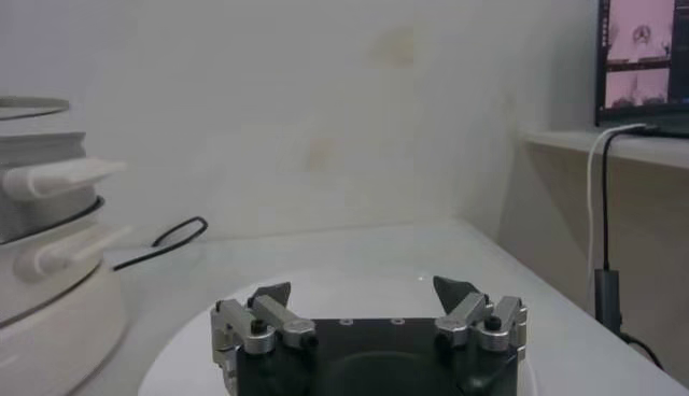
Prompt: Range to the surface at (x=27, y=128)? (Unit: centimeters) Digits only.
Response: 61.4

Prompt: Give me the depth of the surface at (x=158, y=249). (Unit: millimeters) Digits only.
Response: 654

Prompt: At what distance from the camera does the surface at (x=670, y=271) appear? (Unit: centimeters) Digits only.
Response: 69.6

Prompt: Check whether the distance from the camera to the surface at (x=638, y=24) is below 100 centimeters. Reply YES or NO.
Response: YES

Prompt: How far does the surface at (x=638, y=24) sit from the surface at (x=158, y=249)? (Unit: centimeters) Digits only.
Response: 89.2

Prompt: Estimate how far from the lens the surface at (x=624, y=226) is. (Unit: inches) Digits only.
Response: 27.1

